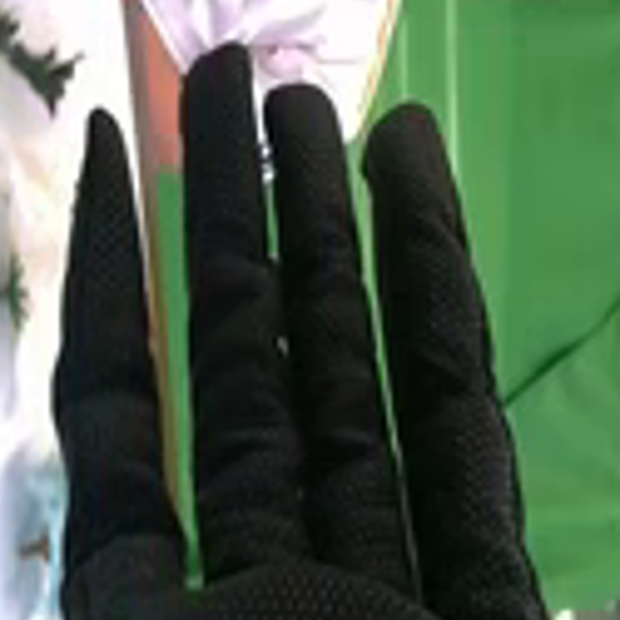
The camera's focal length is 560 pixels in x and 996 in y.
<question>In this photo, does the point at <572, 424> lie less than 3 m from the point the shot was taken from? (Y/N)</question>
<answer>Y.</answer>
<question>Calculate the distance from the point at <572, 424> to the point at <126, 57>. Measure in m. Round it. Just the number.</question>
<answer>1.2</answer>
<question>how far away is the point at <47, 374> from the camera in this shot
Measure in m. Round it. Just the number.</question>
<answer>0.3</answer>
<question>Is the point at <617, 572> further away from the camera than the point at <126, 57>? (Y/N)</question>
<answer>Y.</answer>
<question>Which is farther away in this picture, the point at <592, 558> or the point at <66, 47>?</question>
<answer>point at <592, 558></answer>
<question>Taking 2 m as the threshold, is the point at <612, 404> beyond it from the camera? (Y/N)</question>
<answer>N.</answer>
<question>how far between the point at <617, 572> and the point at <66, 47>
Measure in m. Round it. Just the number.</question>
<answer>1.4</answer>
